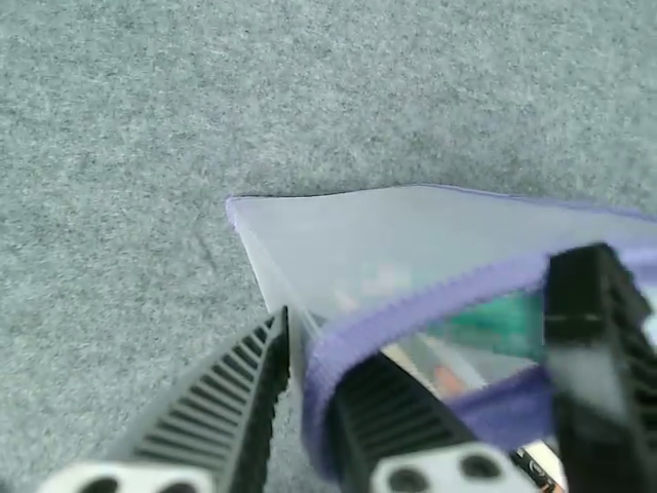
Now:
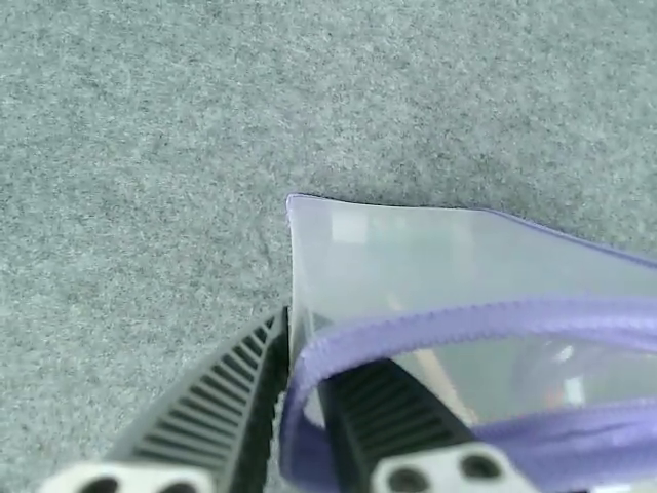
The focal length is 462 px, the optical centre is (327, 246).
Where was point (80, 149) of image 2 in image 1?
[5, 178]
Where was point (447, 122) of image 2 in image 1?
[376, 104]
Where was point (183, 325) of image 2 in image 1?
[133, 341]
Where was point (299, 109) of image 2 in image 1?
[225, 110]
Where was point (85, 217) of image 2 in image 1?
[18, 246]
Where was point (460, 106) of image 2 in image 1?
[387, 87]
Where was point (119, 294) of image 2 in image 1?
[63, 320]
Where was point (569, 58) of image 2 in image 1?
[489, 25]
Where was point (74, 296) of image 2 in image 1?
[17, 328]
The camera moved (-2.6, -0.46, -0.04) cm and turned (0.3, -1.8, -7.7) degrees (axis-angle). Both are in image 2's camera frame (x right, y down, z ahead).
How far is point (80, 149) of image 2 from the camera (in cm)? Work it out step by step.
In image 1: (5, 178)
Lens distortion: small
With the camera's turn undone = (5, 178) rotated by (-0.3, 1.8, 7.7) degrees = (38, 141)
Disparity in x = 38 - 80 = -42 px
Pixels from centre = 38 - 327 = -289 px
Depth = (focal length × move right - pixels from centre × move ahead) / disparity = (462 × (-2.6) - (-289) × (-0.04)) / (-42) = (-1201.2 - 11.56) / (-42) = -1212.76 / (-42) = 28.9 cm
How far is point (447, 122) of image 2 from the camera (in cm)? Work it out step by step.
In image 1: (376, 104)
Lens distortion: small
With the camera's turn undone = (376, 104) rotated by (-0.3, 1.8, 7.7) degrees = (409, 115)
Disparity in x = 409 - 447 = -38 px
Pixels from centre = 409 - 327 = 82 px
Depth = (focal length × move right - pixels from centre × move ahead) / disparity = (462 × (-2.6) - 82 × (-0.04)) / (-38) = (-1201.2 - (-3.28)) / (-38) = -1197.92 / (-38) = 31.5 cm
